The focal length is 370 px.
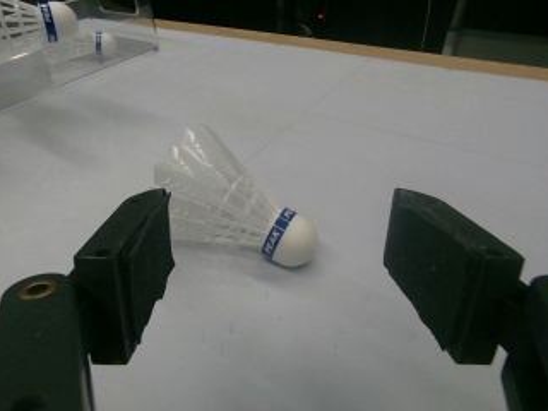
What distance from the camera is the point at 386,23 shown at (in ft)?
5.184

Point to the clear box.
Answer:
[16,72]

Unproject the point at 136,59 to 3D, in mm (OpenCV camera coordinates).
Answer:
(-167, -177, 438)

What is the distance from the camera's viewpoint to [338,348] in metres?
0.151

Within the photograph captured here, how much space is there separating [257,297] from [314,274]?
30mm

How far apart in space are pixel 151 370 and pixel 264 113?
0.227 meters

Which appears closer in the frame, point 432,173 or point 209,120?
point 432,173

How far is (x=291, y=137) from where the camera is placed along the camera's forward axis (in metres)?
0.281

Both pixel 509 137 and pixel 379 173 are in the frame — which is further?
pixel 509 137

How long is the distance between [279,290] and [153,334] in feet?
0.194

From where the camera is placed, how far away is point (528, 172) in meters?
0.240

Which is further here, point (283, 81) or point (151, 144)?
point (283, 81)

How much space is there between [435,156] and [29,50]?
0.285 metres

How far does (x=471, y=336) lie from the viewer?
78 millimetres

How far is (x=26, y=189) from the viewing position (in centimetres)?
23.9

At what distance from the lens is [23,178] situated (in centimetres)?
24.9

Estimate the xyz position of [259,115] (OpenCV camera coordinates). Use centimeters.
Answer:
(-1.3, -7.5, 31.1)

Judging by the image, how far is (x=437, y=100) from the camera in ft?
1.060
